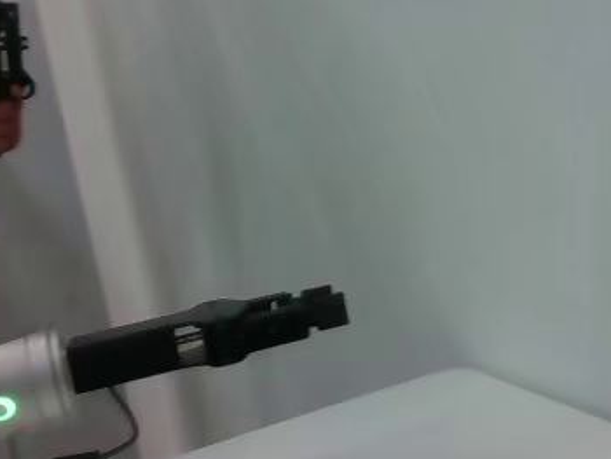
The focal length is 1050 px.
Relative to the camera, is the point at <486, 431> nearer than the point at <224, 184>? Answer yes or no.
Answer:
yes
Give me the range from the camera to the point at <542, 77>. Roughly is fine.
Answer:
0.7 meters
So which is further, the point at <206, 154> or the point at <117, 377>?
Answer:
the point at <206, 154>
